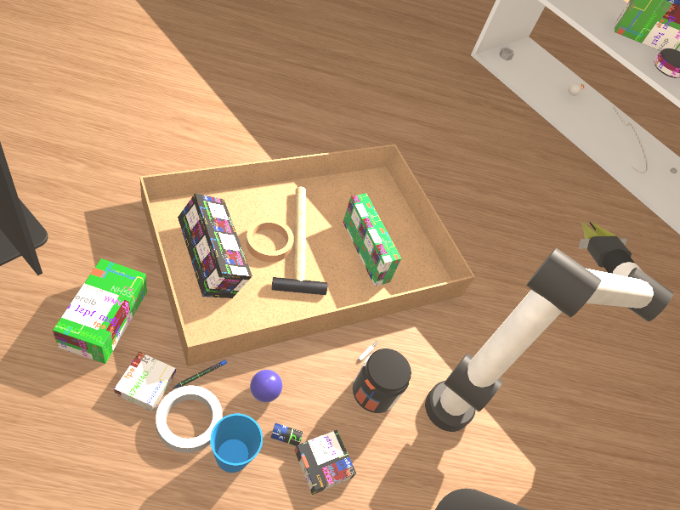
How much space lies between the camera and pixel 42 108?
1328 mm

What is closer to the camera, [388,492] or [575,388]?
[388,492]

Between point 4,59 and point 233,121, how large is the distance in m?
0.56

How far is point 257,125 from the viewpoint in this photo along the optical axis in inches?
57.17

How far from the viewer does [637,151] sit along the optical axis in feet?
5.67

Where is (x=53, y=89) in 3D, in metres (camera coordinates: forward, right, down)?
(1.370, -0.678, -0.391)

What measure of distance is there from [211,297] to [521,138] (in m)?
1.04

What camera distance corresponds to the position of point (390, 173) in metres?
1.45

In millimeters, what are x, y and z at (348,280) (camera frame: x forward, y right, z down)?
(1226, 17, 55)

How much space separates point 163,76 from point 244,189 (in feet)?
1.39

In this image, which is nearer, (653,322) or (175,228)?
(175,228)

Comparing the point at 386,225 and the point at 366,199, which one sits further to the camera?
the point at 386,225

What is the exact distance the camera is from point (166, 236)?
1191mm

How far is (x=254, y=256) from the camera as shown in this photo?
1.21 m

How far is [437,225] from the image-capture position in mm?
1302

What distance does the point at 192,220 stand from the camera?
1145 mm

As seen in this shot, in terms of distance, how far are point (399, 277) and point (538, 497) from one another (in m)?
0.50
